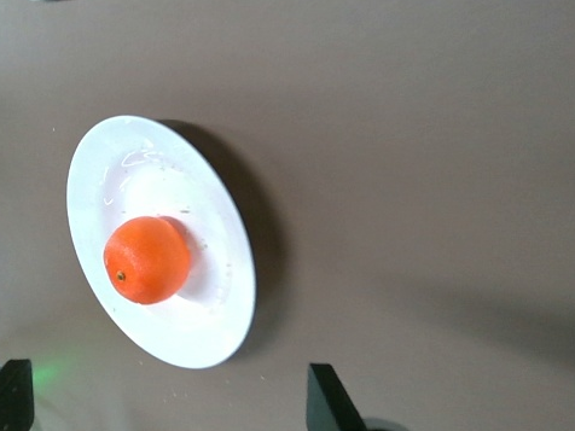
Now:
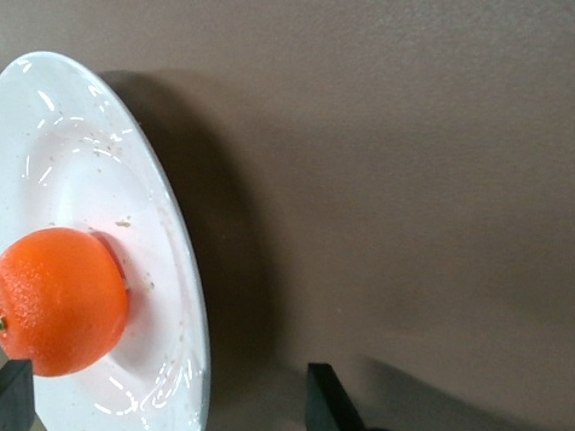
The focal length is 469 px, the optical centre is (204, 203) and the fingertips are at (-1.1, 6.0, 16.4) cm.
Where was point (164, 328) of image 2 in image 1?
[214, 270]
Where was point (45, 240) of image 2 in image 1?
[141, 225]
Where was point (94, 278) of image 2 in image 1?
[173, 245]
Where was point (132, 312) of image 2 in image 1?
[192, 263]
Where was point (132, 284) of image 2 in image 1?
[191, 246]
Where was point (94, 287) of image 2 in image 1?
[175, 250]
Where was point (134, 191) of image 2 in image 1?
[192, 192]
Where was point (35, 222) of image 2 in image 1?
[114, 212]
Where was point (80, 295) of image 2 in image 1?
[169, 255]
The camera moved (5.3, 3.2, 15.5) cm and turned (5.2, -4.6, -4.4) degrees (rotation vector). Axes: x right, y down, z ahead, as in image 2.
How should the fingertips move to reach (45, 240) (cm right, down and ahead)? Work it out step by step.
In image 1: (141, 225)
Lens distortion: small
With the camera's turn undone = (141, 225) rotated by (-5.2, 4.6, 4.4) degrees = (176, 264)
Parallax in x = 176 − 45 = 131 px
Pixels from centre = 176 − 204 = -28 px
Depth = (focal length × move right − pixels from centre × move ahead) ÷ parallax = (469 × 5.3 − (-28) × 15.5) ÷ 131 = (2485.7 − (-434)) ÷ 131 = 2919.7 ÷ 131 = 22.3 cm
Right of the camera = (x − centre x) × depth ÷ focal length = (45 − 204) × 22.3 ÷ 469 = -7.6 cm
Down from the camera = (y − centre y) × depth ÷ focal length = (240 − 203) × 22.3 ÷ 469 = 1.8 cm
From the fingertips = (right, down, depth) − fingertips = (-7.6, 1.8, 22.3) − (-1.1, 6.0, 16.4) = (-6.5, -4.2, 5.9) cm
Would closing now pinch that exact spot? no
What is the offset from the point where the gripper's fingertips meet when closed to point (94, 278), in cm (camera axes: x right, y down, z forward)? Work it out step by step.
In image 1: (173, 245)
Lens distortion: small
With the camera's turn undone = (173, 245) rotated by (-5.2, 4.6, 4.4) degrees = (206, 287)
Parallax in x = 206 − 94 = 112 px
Pixels from centre = 206 − 204 = 2 px
Depth = (focal length × move right − pixels from centre × move ahead) ÷ parallax = (469 × 5.3 − 2 × 15.5) ÷ 112 = (2485.7 − 31) ÷ 112 = 2454.7 ÷ 112 = 21.9 cm
Right of the camera = (x − centre x) × depth ÷ focal length = (94 − 204) × 21.9 ÷ 469 = -5.1 cm
Down from the camera = (y − centre y) × depth ÷ focal length = (278 − 203) × 21.9 ÷ 469 = 3.5 cm
From the fingertips = (right, down, depth) − fingertips = (-5.1, 3.5, 21.9) − (-1.1, 6.0, 16.4) = (-4.0, -2.5, 5.5) cm
Would closing now pinch that exact spot? no
